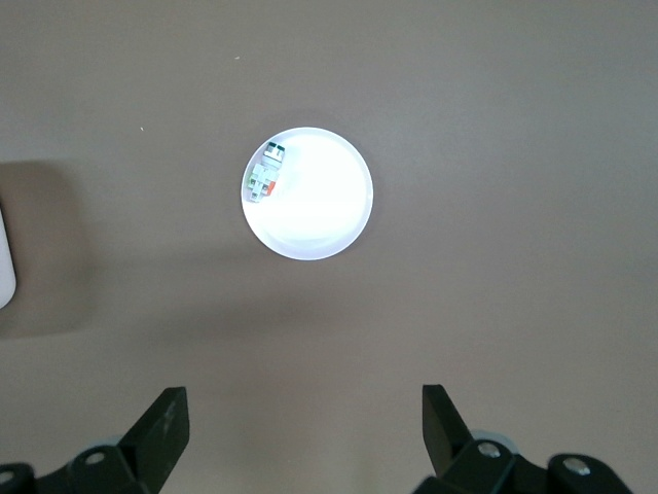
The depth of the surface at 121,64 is 54.8 cm.
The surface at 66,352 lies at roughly 60.6 cm from the camera.
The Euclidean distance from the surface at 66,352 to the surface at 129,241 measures 20.4 cm.
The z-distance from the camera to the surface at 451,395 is 61.5 cm.
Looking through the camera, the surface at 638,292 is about 59.3 cm away.
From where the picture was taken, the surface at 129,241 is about 58.3 cm away.
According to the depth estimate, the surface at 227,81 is 55.2 cm from the camera.
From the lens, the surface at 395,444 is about 62.7 cm away.
